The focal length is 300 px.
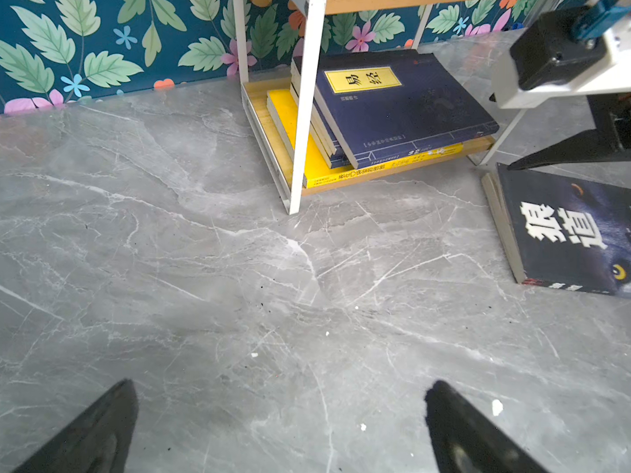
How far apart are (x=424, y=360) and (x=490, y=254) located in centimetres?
15.5

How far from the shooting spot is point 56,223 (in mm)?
294

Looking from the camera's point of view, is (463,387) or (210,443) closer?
(210,443)

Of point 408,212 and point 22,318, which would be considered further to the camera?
point 408,212

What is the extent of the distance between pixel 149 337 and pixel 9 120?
0.36 m

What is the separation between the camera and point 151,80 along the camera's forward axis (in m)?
0.43

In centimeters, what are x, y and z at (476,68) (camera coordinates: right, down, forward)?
(31.2, -30.8, 60.5)

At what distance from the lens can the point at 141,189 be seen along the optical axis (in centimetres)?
33.1

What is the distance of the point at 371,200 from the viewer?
0.38m

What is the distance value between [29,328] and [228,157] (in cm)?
26.1

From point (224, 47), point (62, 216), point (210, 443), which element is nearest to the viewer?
point (210, 443)

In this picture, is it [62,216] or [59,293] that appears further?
[62,216]

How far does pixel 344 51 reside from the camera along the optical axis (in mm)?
554

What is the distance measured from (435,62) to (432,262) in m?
0.24

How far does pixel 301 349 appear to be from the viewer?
0.27 meters

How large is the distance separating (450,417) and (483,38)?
0.82 m

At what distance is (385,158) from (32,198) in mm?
388

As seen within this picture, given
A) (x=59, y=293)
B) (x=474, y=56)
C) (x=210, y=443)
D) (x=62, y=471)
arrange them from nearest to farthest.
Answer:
(x=62, y=471)
(x=210, y=443)
(x=59, y=293)
(x=474, y=56)

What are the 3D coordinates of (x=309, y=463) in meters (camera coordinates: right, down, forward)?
(-0.006, 0.160, 0.229)

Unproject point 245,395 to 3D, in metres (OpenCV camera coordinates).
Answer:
(-0.059, 0.123, 0.244)

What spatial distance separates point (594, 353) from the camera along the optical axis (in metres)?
0.32

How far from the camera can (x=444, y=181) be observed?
0.41 metres

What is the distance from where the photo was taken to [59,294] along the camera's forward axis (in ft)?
0.85
